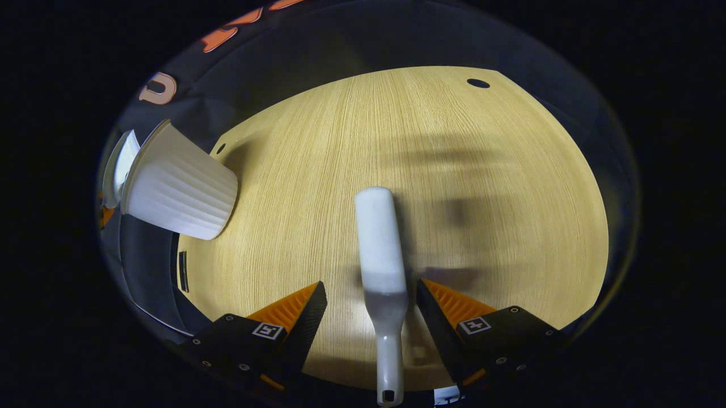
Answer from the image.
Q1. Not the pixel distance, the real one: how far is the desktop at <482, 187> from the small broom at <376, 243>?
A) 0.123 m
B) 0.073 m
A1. A) 0.123 m

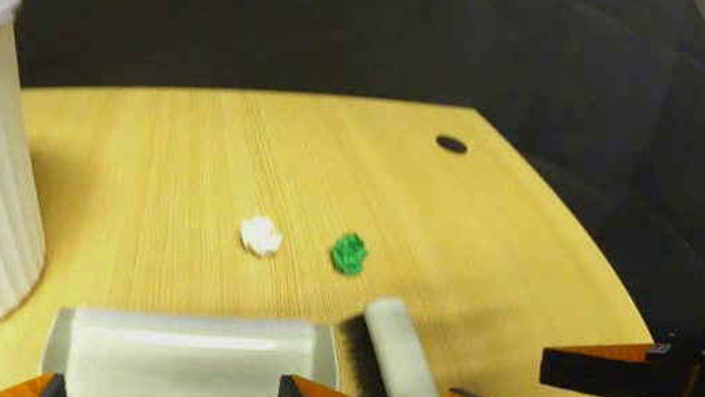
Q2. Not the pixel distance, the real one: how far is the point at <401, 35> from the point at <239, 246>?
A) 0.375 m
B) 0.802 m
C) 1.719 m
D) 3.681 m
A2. A) 0.375 m

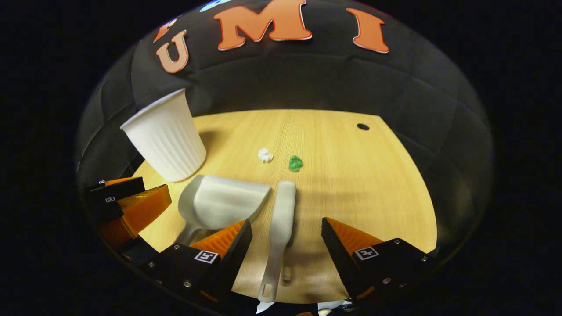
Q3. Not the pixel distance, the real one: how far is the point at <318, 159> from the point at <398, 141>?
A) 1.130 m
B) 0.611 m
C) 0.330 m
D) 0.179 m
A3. C) 0.330 m

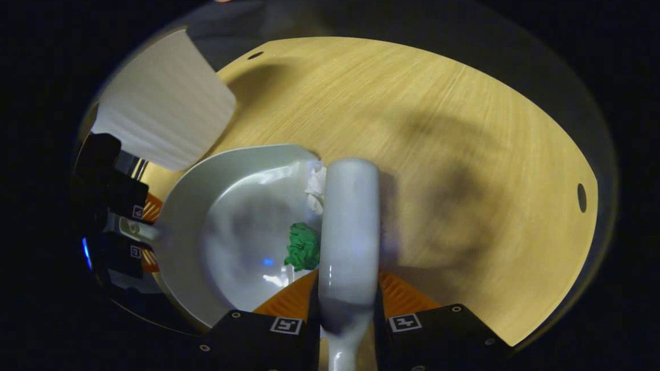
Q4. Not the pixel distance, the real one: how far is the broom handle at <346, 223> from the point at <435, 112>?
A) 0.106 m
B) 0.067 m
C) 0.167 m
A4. C) 0.167 m

